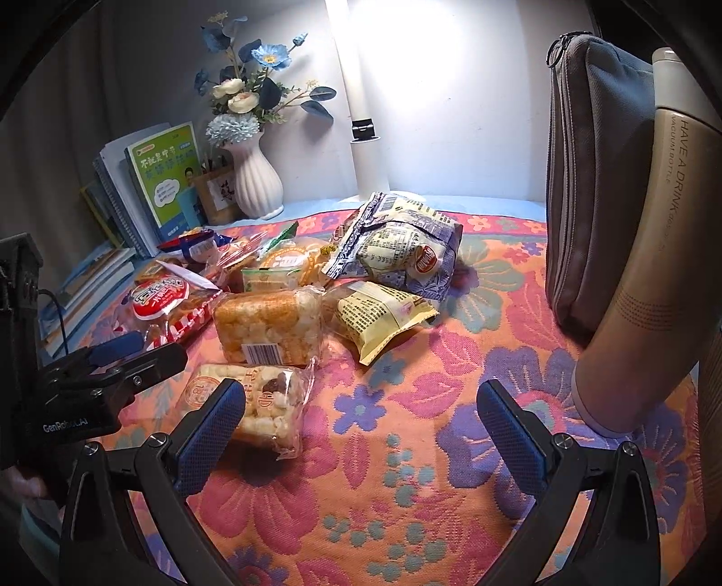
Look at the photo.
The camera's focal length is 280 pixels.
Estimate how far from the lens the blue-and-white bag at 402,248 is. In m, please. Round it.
0.20 m

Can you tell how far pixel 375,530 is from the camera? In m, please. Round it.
0.10 m

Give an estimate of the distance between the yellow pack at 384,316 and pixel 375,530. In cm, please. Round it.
13 cm

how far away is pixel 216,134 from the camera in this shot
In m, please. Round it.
0.36 m

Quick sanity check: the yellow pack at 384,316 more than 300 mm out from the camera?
No

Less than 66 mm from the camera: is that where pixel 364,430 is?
No

